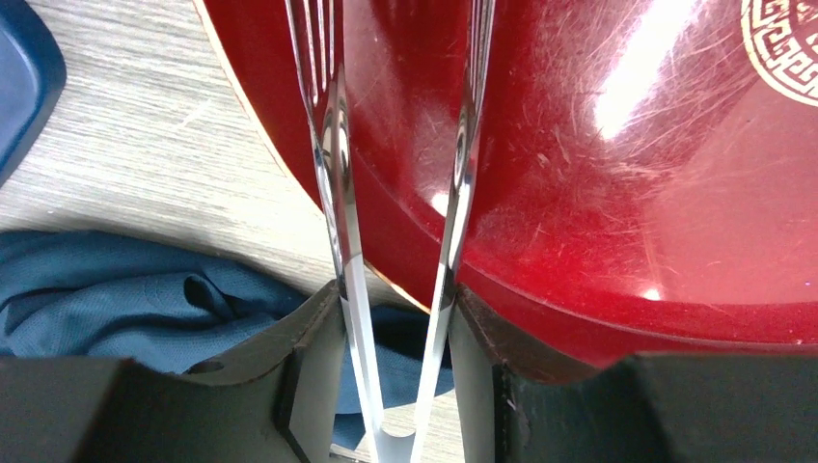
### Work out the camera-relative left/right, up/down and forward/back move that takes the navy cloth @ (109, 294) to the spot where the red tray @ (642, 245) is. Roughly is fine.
right 22 cm, up 2 cm, back 5 cm

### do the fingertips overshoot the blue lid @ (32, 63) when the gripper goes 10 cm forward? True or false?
true

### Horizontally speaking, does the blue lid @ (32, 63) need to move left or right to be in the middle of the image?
right

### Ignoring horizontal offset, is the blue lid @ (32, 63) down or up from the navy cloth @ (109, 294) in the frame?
up

